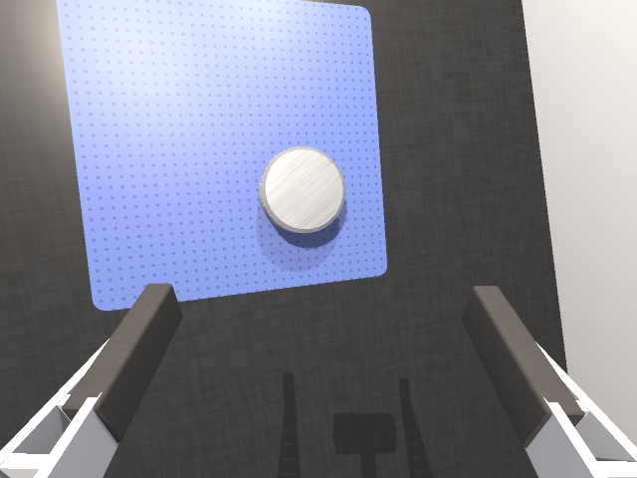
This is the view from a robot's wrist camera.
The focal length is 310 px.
### Determine the left-right offset of the can at (302, 190) from the fingertips. Answer in m. A rough figure will do.
left: 0.02 meters

### How much left-right adjustment before the fingers are lined up with the point at (447, 310)? Answer in m. A rough figure will do.
right: 0.16 meters

### Is the point at (76, 98) located at the right of the gripper, in this picture? Reply YES or NO.
NO

### fingertips to the can at (302, 190), forward component along the approach axis only? Answer in m. A rough figure will do.
0.20 meters

